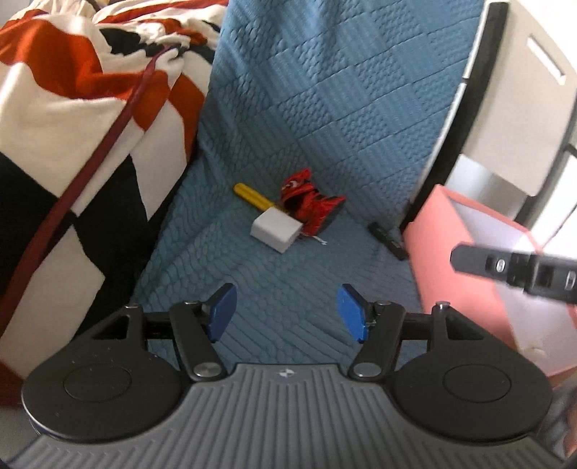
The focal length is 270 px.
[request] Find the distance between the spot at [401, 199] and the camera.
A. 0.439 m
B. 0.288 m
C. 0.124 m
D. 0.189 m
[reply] A.
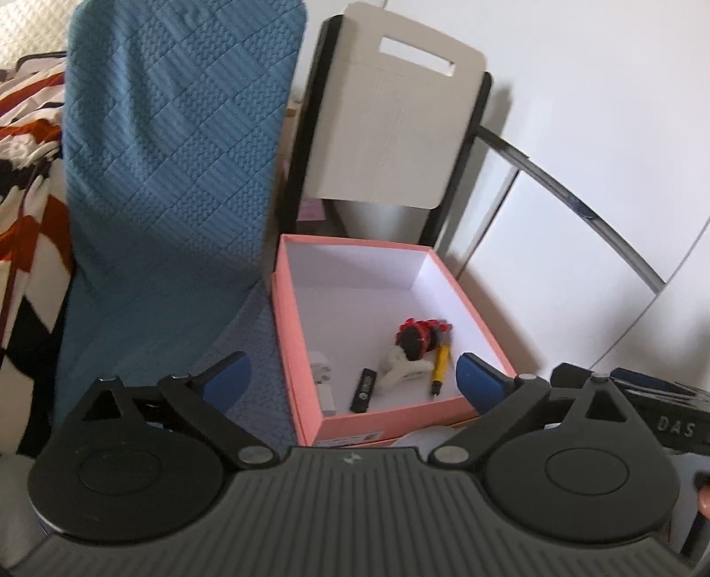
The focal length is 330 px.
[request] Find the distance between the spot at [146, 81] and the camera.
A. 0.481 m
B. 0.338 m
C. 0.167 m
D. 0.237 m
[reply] B.
